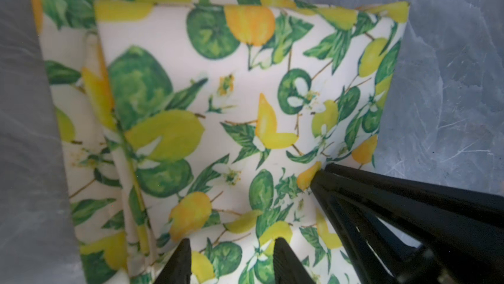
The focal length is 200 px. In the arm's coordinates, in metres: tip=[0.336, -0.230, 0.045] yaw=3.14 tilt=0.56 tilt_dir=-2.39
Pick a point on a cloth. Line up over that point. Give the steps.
Cloth: pixel (232, 96)
Spot straight below the gripper: (224, 233)
Offset right in the picture ≈ -0.003 m
Offset up in the picture ≈ 0.067 m
Picture right, in the arm's axes = (cos(yaw), sin(yaw)) = (cos(3.14), sin(3.14)) = (-1.000, 0.002)
Picture up, in the arm's axes = (-sin(yaw), cos(yaw)) = (-0.002, -1.000)
Move = offset right · picture right + offset up · picture up = -0.003 · (-1.000, 0.002) + 0.067 · (-0.002, -1.000) = (0.003, -0.067) m
Goal = tip + move = (0.336, -0.230) + (0.003, -0.067) = (0.339, -0.297) m
Length of the move = √(0.003² + (-0.067)²) = 0.067 m
Lined up before the move (within 0.02 m)? 0.067 ≥ 0.02, so no
